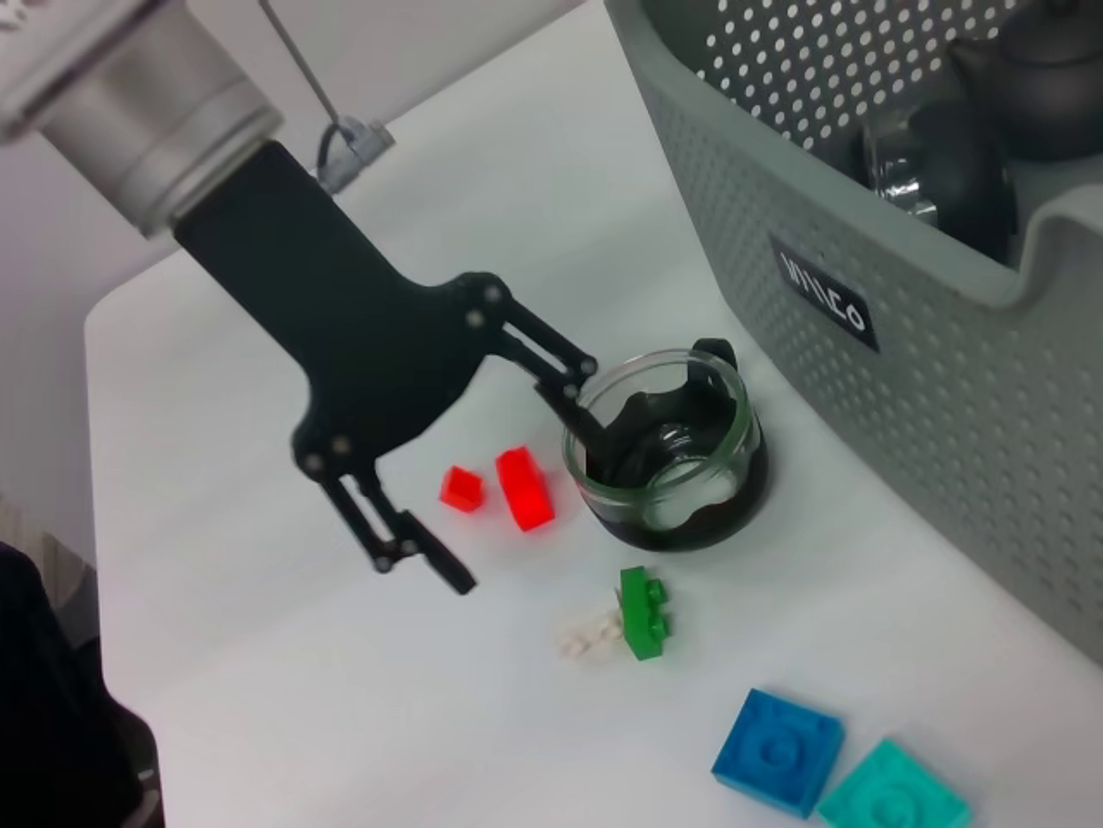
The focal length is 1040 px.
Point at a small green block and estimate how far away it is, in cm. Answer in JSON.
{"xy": [643, 611], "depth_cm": 37.7}
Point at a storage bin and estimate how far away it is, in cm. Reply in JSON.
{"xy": [965, 363], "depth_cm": 26.4}
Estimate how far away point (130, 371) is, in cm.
69.6
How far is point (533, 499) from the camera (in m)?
0.444
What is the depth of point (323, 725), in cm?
42.7
